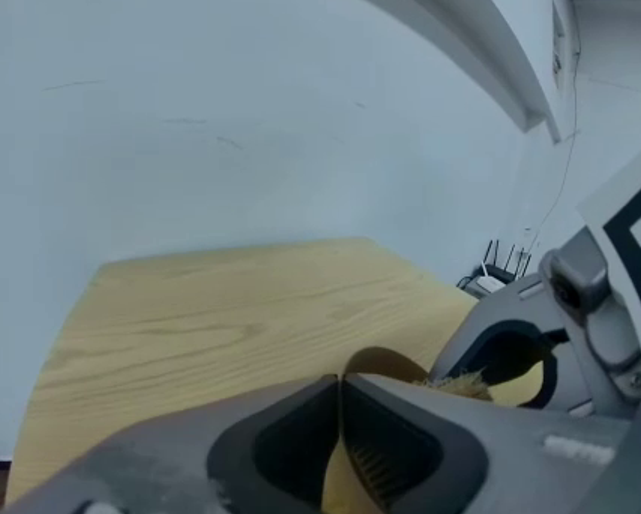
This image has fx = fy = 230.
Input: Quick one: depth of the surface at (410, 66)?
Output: 44.9 centimetres.
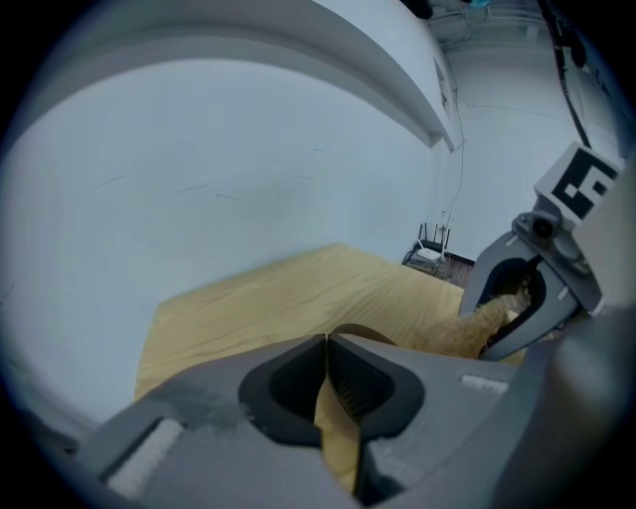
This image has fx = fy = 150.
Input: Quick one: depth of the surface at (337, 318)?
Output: 22.6 centimetres.
